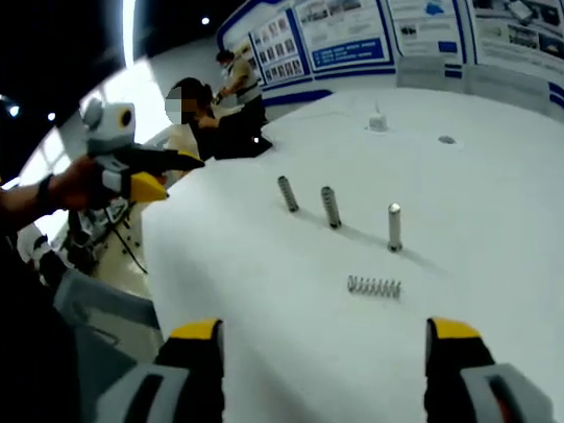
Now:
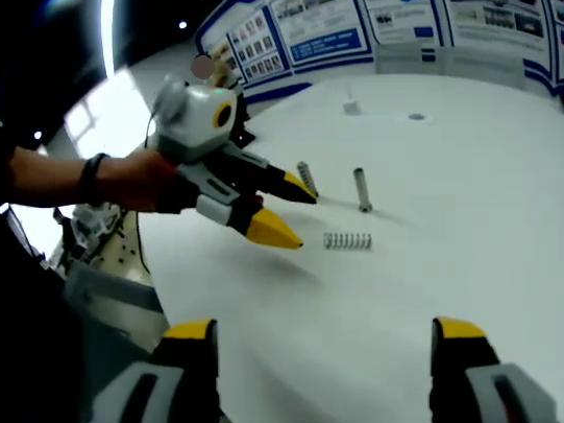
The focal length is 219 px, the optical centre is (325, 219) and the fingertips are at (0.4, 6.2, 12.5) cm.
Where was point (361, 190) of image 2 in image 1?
[394, 229]
